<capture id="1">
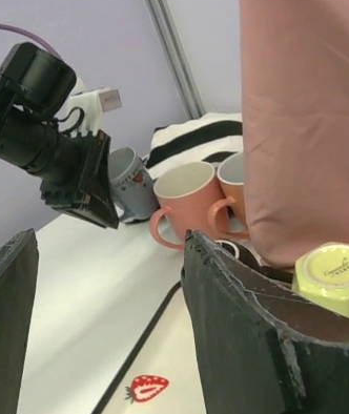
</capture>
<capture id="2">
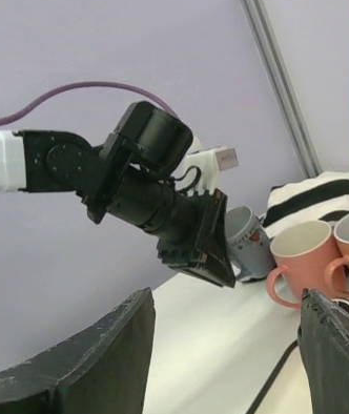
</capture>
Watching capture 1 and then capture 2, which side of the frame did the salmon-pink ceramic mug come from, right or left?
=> Left.
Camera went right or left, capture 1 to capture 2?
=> Left.
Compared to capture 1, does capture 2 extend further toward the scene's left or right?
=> Left.
